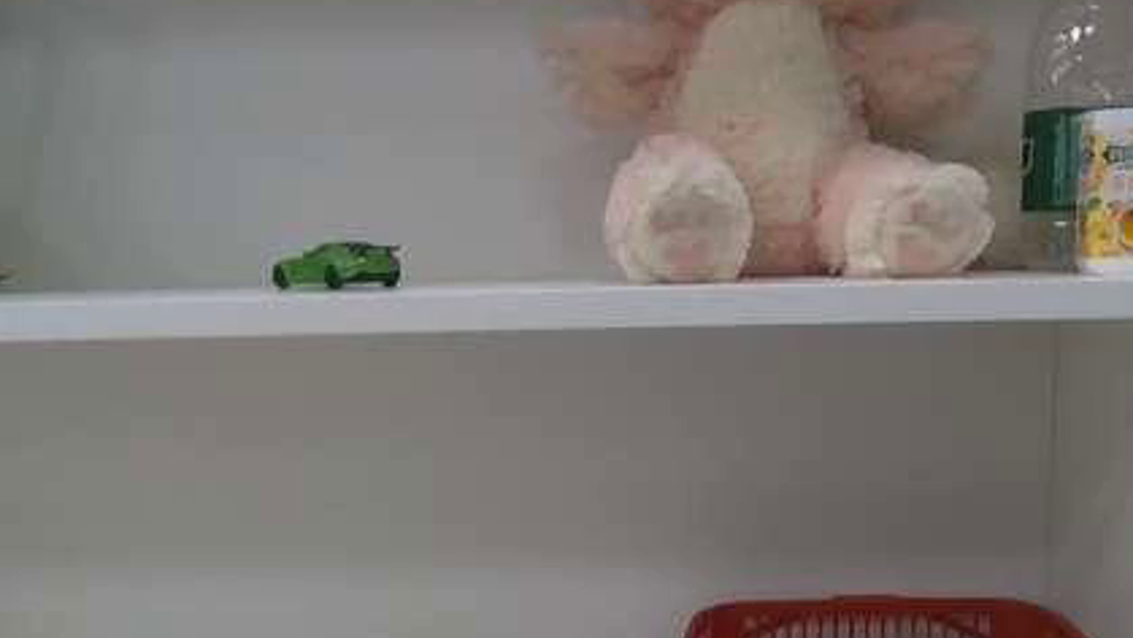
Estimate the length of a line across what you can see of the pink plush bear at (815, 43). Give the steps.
True span ~ 23.5 cm
Opposite edges: (550, 57), (976, 36)
Apparent span = sqrt((976 - 550)**2 + (57 - 36)**2) = 427 px
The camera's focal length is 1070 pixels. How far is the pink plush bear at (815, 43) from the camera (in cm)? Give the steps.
Distance = focal length * true span / apparent span = 1070 * 23.5 / 427 = 58.9 cm
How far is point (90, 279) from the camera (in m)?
0.724
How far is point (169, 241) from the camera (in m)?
0.718
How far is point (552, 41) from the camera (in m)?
0.590
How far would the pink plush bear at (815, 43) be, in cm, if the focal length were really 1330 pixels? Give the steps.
Distance = focal length * true span / apparent span = 1330 * 23.5 / 427 = 73.2 cm
